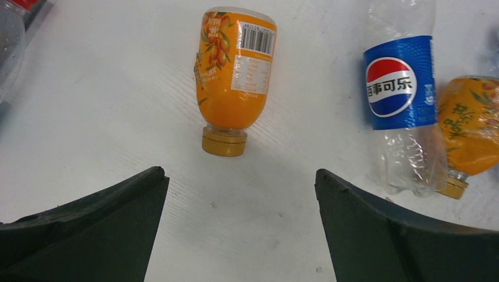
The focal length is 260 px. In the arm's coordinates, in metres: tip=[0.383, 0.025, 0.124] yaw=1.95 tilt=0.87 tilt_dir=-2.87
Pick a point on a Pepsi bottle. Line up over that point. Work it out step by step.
Pepsi bottle: at (408, 144)
Where the gripper would land: (229, 158)
Gap right in the picture ≈ 0.161 m
Gap up in the picture ≈ 0.017 m
Picture right, in the arm's axes = (cos(yaw), sin(yaw)) = (cos(1.95), sin(1.95)) = (-0.370, 0.929)
Picture up, in the arm's axes = (-sin(yaw), cos(yaw)) = (-0.929, -0.370)
Move = gap right * picture right + gap up * picture up = 0.161 * (-0.370, 0.929) + 0.017 * (-0.929, -0.370) = (-0.075, 0.143) m
Target = tip + move = (0.383, 0.025) + (-0.075, 0.143) = (0.308, 0.168) m
Length of the move = sqrt((-0.075)^2 + 0.143^2) = 0.161 m
Lined up already (within 0.02 m)? 0.161 >= 0.02, so no
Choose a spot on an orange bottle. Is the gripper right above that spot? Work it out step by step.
Orange bottle: at (234, 55)
Where the gripper would land: (229, 158)
Gap right in the picture ≈ 0.000 m
Gap up in the picture ≈ 0.083 m
Picture right, in the arm's axes = (cos(yaw), sin(yaw)) = (cos(1.95), sin(1.95)) = (-0.370, 0.929)
Picture up, in the arm's axes = (-sin(yaw), cos(yaw)) = (-0.929, -0.370)
Move = gap right * picture right + gap up * picture up = 0.000 * (-0.370, 0.929) + 0.083 * (-0.929, -0.370) = (-0.077, -0.031) m
Target = tip + move = (0.383, 0.025) + (-0.077, -0.031) = (0.306, -0.006) m
Length of the move = sqrt((-0.077)^2 + (-0.031)^2) = 0.083 m
Lined up (within 0.02 m)? 0.083 >= 0.02, so no
